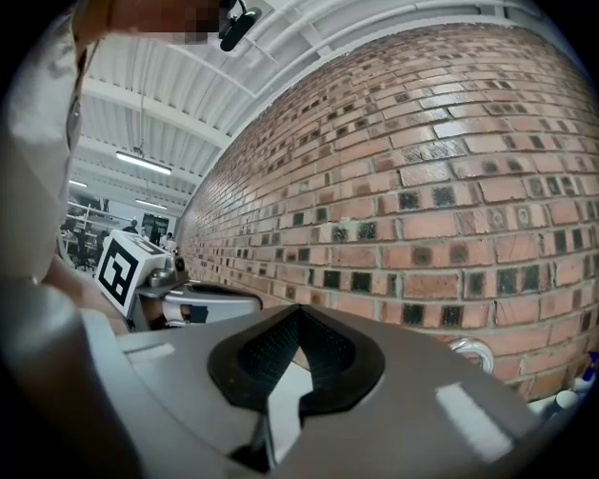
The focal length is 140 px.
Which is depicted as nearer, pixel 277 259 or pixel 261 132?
pixel 277 259

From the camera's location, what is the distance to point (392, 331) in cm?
6.1

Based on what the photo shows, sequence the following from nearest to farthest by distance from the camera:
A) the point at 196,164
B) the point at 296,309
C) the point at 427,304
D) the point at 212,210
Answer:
the point at 296,309, the point at 427,304, the point at 212,210, the point at 196,164

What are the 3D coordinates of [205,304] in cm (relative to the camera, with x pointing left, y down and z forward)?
(9.1, 6.3, 11.9)

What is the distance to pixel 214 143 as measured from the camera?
1.784m

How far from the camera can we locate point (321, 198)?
43.0cm

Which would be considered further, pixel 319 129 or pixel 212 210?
pixel 212 210

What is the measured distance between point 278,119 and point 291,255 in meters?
0.892

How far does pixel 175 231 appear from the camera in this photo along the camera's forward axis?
12.365ft

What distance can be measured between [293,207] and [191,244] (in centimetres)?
207.8

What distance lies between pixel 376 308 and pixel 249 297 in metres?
0.275

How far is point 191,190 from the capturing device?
3.488m

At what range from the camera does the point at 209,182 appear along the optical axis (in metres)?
1.811

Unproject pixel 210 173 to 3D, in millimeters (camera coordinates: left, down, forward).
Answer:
(1421, -1047, 1966)

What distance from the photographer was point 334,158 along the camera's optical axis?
1.381ft

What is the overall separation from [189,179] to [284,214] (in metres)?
3.840

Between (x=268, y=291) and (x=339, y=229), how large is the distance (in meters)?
0.348

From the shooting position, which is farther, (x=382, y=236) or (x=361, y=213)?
(x=361, y=213)

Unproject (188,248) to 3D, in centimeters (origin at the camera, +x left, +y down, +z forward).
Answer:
(188.8, 15.4, 208.4)

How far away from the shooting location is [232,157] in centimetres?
125.4

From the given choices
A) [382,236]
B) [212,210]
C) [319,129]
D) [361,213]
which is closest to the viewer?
[382,236]

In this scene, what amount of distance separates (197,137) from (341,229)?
310.0 centimetres

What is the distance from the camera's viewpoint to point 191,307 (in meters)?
0.114
